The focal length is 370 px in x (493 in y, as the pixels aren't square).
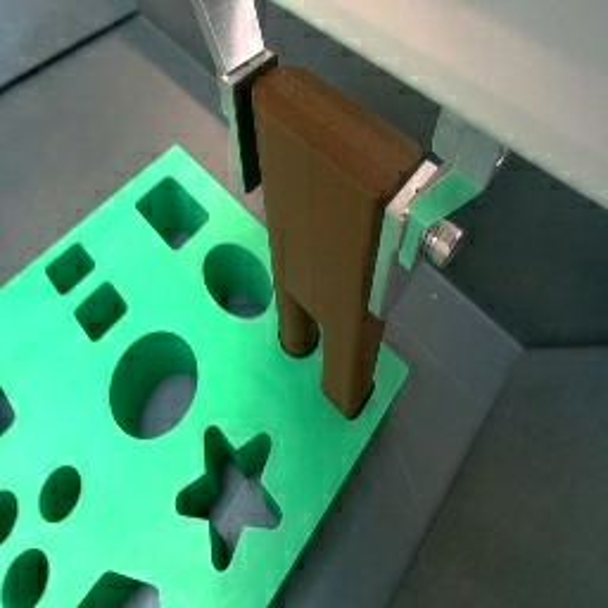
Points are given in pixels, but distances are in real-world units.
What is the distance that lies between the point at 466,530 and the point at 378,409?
0.074 m

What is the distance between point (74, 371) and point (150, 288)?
2.31 inches

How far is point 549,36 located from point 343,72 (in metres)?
0.263

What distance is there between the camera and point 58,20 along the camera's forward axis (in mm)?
429

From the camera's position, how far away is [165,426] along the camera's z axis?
25.3cm

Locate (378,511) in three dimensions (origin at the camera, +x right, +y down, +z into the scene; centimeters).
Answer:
(5.3, 10.1, 23.9)

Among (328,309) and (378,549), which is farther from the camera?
(378,549)

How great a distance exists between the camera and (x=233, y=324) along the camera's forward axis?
0.237m

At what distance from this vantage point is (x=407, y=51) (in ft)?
0.251

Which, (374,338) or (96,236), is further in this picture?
(96,236)

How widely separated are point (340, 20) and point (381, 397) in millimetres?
167

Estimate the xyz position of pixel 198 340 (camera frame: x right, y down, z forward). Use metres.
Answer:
(-0.062, 0.017, 0.232)

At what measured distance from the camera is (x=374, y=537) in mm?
233

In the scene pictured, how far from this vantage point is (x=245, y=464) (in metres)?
0.222

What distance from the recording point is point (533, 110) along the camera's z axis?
0.215 ft

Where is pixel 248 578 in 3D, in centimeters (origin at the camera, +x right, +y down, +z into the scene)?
(-2.4, 10.1, 18.0)

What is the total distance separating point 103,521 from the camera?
0.189m

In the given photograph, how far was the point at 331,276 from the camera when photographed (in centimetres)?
14.2

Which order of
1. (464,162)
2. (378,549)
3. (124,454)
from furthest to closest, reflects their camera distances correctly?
(378,549)
(124,454)
(464,162)

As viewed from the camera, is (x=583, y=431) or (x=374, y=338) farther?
(x=583, y=431)

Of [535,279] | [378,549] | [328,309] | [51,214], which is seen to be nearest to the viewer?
[328,309]

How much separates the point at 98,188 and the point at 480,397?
361mm

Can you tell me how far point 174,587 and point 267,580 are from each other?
0.045 m
